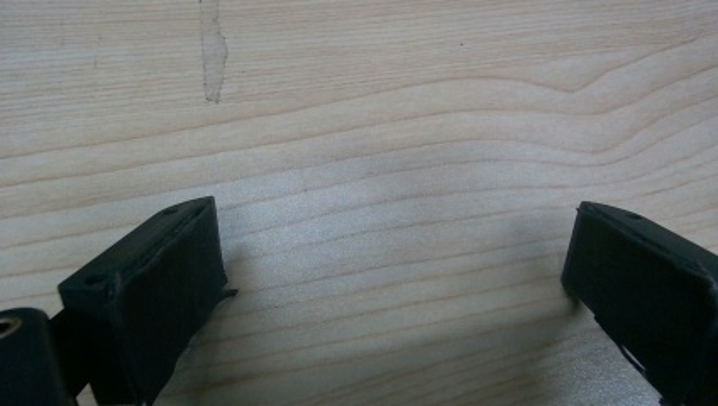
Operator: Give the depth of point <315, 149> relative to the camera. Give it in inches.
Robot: 5.1 in
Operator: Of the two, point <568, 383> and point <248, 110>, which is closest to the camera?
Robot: point <568, 383>
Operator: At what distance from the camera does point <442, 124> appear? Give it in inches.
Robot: 5.4 in
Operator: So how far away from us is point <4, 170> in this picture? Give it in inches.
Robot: 4.8 in
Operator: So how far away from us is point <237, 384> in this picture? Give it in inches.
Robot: 4.0 in
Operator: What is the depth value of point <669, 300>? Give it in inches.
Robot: 2.6 in
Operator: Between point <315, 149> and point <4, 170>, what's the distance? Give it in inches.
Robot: 4.1 in
